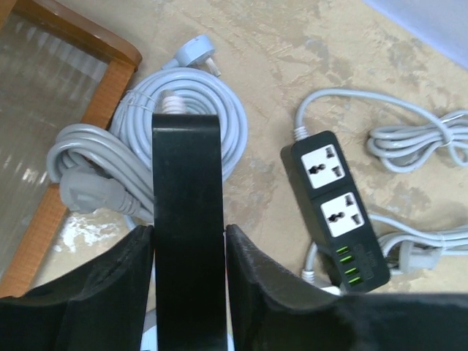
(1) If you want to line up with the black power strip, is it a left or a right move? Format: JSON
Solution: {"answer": "right"}
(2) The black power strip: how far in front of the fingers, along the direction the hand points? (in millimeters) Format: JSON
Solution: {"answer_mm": 108}
